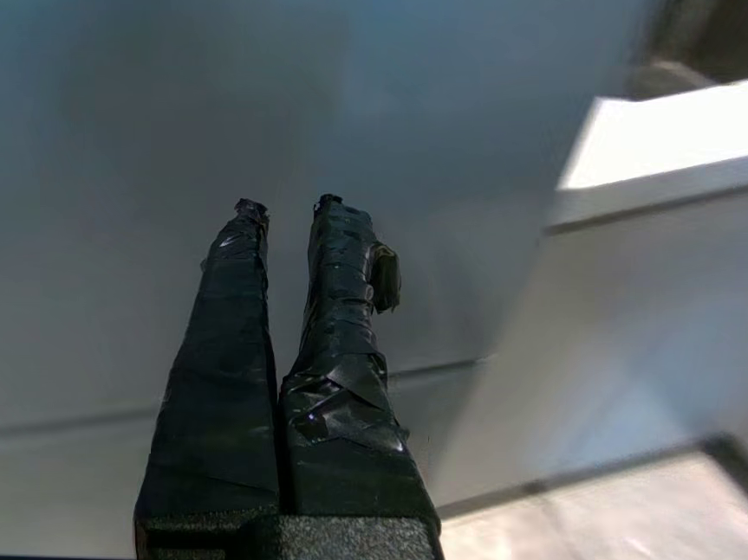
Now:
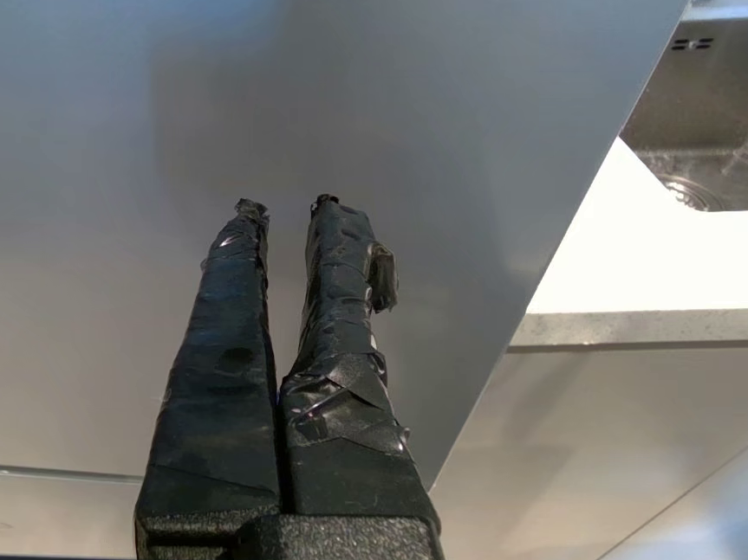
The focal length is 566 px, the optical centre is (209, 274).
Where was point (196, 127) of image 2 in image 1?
[350, 15]
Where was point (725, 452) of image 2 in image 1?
[664, 309]
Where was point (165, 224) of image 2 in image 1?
[309, 113]
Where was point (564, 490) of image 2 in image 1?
[547, 374]
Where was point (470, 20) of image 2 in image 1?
out of view
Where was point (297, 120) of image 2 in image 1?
out of view
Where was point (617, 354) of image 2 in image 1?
[586, 230]
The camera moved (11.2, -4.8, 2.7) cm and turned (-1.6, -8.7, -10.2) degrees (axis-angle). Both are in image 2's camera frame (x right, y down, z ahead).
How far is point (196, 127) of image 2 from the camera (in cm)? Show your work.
Same point in image 1: (350, 15)
Lens distortion: small
With the camera's turn undone = (350, 15) rotated by (1.6, 8.7, 10.2) degrees = (497, 19)
Disparity in x = 497 - 196 = 301 px
Pixels from centre = 497 - 209 = 288 px
Depth = (focal length × move right - pixels from centre × move ahead) / disparity = (566 × 11.2 - 288 × 2.7) / 301 = (6339.2 - 777.6) / 301 = 5561.6 / 301 = 18.5 cm
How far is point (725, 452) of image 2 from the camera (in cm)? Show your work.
Same point in image 1: (664, 309)
Lens distortion: small
With the camera's turn undone = (664, 309) rotated by (1.6, 8.7, 10.2) degrees = (809, 397)
Disparity in x = 809 - 725 = 84 px
Pixels from centre = 809 - 209 = 600 px
Depth = (focal length × move right - pixels from centre × move ahead) / disparity = (566 × 11.2 - 600 × 2.7) / 84 = (6339.2 - 1620) / 84 = 4719.2 / 84 = 56.2 cm
